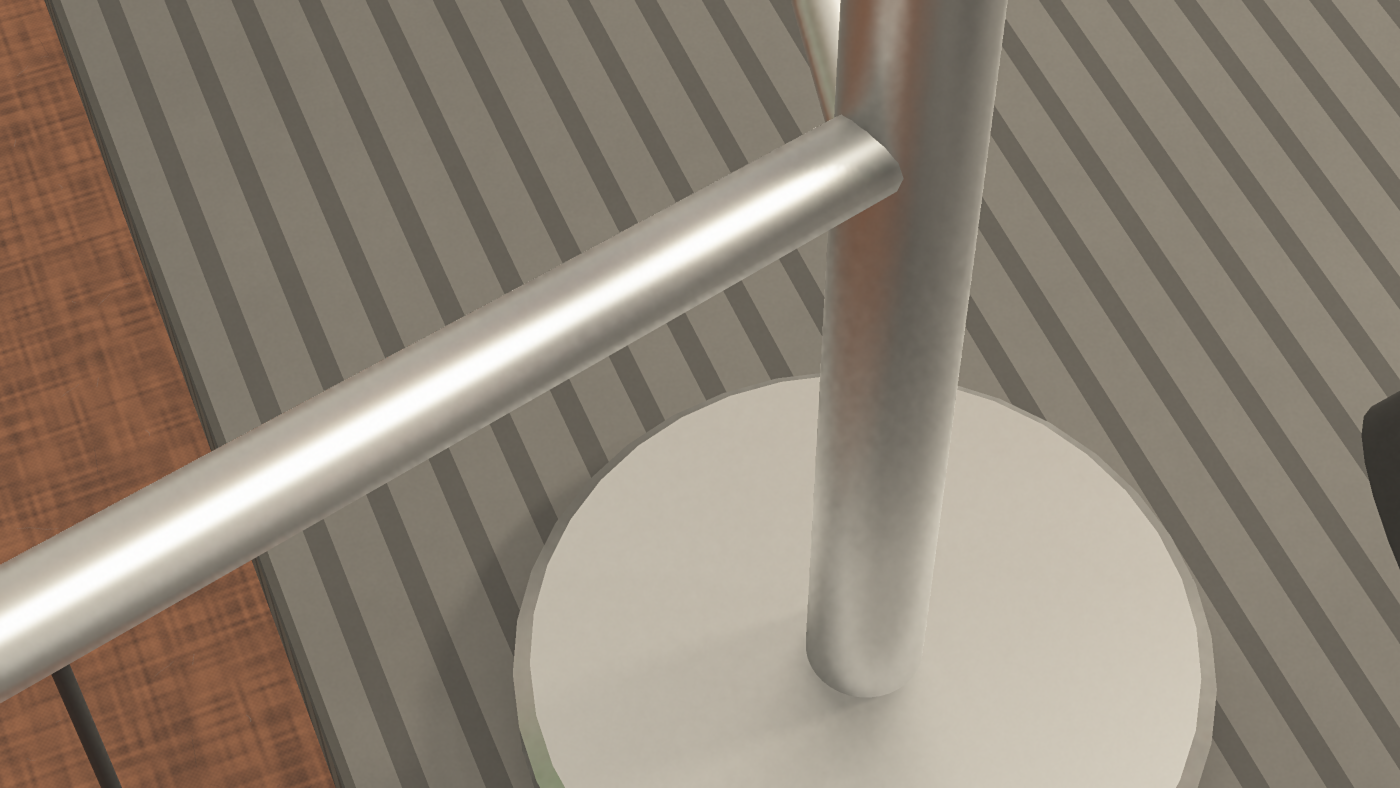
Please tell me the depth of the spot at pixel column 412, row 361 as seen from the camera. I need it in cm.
26.7 cm
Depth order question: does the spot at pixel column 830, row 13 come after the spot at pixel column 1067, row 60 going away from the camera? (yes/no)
no
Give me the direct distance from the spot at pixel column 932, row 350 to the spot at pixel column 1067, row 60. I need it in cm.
19.2 cm
